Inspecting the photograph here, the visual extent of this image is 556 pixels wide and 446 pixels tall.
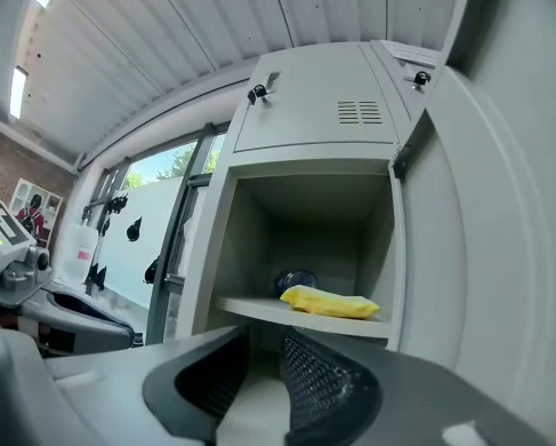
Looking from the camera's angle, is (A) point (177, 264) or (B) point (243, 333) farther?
(A) point (177, 264)

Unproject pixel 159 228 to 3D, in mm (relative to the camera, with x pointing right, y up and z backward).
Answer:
(-1047, -25, -1341)

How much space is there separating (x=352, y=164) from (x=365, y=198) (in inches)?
6.00

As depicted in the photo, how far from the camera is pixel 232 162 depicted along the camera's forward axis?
27.6cm

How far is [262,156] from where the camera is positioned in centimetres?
26.3

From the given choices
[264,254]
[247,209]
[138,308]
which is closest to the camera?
[247,209]

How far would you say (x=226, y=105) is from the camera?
4.489 ft

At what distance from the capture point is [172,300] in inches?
41.72

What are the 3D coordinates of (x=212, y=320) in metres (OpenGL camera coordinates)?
(-0.109, -0.162, -0.249)

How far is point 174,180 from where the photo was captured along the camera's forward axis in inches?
59.32

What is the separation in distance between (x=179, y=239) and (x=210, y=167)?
26.71 inches

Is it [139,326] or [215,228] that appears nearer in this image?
[215,228]

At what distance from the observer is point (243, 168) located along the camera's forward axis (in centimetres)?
27.4

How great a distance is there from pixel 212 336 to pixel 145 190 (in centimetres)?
216.6

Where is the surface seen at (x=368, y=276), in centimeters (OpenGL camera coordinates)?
(21.2, -12.0, -36.9)

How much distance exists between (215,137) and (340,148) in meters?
1.689

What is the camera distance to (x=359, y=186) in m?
0.316

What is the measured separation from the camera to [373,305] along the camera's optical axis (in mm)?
192

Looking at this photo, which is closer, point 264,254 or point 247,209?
point 247,209

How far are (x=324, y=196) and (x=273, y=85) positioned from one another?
27.1cm

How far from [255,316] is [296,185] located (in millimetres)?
252

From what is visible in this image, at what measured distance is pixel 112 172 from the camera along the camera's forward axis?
2248 millimetres

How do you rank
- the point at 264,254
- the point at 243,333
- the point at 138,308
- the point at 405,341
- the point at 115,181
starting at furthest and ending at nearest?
the point at 115,181 > the point at 138,308 > the point at 264,254 > the point at 405,341 > the point at 243,333
